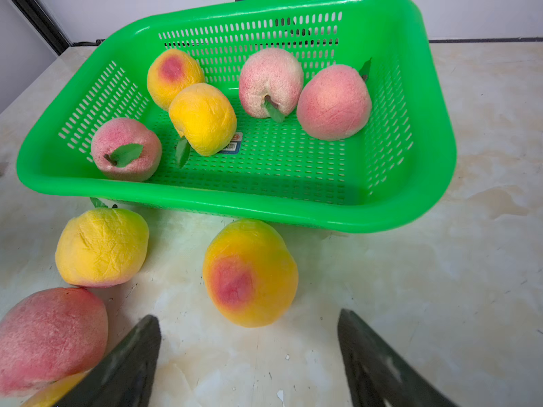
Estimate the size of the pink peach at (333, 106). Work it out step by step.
Physical span ≈ 6.9 cm
Edge pixels: (317, 73), (348, 136)
Span in the image = √((348 − 317)² + (136 − 73)²) = 70 px
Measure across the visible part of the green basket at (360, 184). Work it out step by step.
Physical span ≈ 37.7 cm
Edge pixels: (41, 116), (448, 116)
Span in the image = 448 − 41 = 407 px
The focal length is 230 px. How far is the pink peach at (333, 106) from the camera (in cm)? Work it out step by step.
Depth = focal length × physical span ÷ span in the image = 230 × 6.9 ÷ 70 = 22.7 cm
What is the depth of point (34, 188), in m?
0.202
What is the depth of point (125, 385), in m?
0.068
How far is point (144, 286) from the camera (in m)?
0.243
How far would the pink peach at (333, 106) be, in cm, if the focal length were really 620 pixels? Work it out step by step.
Depth = focal length × physical span ÷ span in the image = 620 × 6.9 ÷ 70 = 61.1 cm
